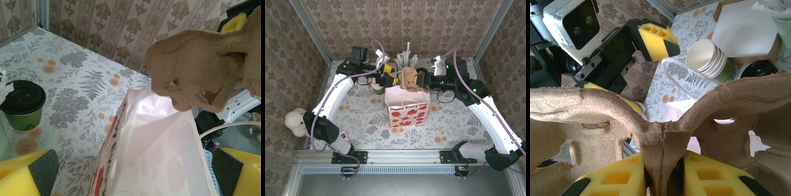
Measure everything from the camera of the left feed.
Query: How far is the takeout coffee at 22,104 from me, looking through this camera? (Unit: inches) Answer in JSON.
Result: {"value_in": 12.2}
Query: Estimate how far the takeout coffee at 22,104 sits to the left or right of the gripper tips. (Unit: inches) Answer in JSON. Positive means right.
Result: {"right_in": -8.6}
